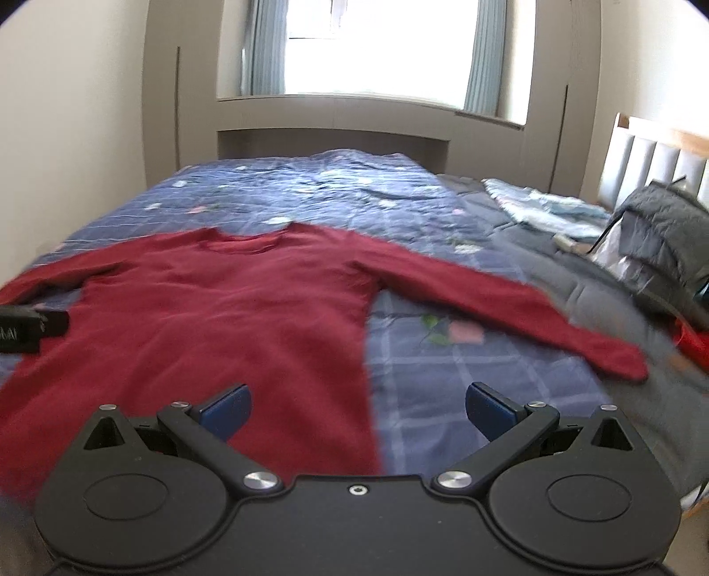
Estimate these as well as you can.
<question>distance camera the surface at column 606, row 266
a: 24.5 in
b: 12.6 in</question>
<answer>a</answer>
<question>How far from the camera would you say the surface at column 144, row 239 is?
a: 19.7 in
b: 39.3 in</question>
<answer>a</answer>
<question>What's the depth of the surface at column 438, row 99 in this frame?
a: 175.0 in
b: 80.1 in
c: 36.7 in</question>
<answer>b</answer>
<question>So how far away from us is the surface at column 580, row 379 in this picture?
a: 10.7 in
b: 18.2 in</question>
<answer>a</answer>
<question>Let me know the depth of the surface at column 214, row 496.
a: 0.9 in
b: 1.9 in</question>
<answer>b</answer>
